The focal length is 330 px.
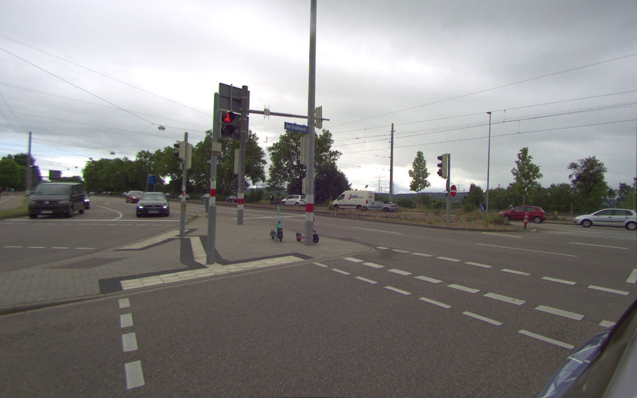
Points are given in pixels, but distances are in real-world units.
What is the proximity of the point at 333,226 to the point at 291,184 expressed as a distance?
43.5 metres

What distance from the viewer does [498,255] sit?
825 cm

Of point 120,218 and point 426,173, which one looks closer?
point 120,218

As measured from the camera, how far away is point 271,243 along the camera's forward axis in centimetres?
1004

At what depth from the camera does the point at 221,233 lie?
489 inches

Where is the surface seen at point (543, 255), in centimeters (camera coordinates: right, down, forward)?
(584, 147, 840)

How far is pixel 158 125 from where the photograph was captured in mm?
35519

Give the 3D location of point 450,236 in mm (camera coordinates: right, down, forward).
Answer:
(5050, 1471, 12234)

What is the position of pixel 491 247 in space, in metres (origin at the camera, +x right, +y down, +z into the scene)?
(5.06, 1.45, 9.42)

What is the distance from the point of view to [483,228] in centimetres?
1435

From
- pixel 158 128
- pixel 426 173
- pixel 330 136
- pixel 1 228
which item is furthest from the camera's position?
pixel 330 136

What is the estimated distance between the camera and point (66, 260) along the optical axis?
7.55 meters

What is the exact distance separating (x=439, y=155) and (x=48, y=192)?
73.2 ft

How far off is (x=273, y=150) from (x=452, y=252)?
5082 centimetres

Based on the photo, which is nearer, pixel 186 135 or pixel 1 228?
pixel 186 135

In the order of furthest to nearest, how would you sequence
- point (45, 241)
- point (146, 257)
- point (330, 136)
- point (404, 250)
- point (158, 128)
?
1. point (330, 136)
2. point (158, 128)
3. point (45, 241)
4. point (404, 250)
5. point (146, 257)

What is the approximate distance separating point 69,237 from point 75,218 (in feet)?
30.7

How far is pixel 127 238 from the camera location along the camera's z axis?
1121 centimetres

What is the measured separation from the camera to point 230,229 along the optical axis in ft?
44.2

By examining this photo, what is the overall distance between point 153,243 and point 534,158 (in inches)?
1611

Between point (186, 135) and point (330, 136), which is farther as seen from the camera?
point (330, 136)

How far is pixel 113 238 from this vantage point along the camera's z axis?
441 inches

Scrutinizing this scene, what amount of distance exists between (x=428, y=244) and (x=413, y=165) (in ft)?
124
